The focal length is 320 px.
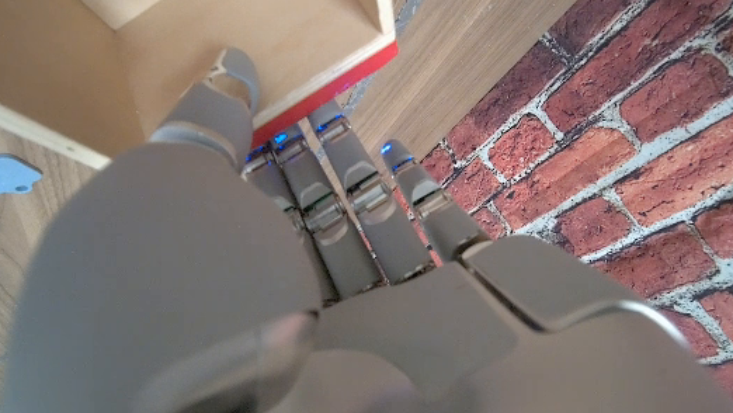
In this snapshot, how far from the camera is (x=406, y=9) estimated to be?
0.265 metres

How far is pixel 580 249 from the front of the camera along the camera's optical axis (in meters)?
0.448

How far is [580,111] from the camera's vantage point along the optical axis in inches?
16.63

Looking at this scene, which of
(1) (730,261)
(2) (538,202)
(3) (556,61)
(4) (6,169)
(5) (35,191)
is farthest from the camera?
(2) (538,202)

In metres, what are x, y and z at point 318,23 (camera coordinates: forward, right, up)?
(0.135, -0.021, 0.072)

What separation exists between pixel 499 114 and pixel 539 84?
0.062 metres

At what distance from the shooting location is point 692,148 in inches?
14.06

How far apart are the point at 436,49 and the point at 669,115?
0.275 meters

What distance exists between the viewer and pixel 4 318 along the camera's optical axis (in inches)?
12.75

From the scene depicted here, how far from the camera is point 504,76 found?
18.81 inches

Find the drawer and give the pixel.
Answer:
(218, 16)

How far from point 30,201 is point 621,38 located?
0.598 metres

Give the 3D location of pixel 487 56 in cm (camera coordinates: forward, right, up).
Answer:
(40.1, 15.1, 17.1)

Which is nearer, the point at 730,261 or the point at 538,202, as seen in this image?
the point at 730,261

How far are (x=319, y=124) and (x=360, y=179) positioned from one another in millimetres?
34

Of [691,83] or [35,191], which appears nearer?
[35,191]

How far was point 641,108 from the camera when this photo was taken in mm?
381

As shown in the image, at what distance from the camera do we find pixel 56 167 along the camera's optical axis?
0.701 feet
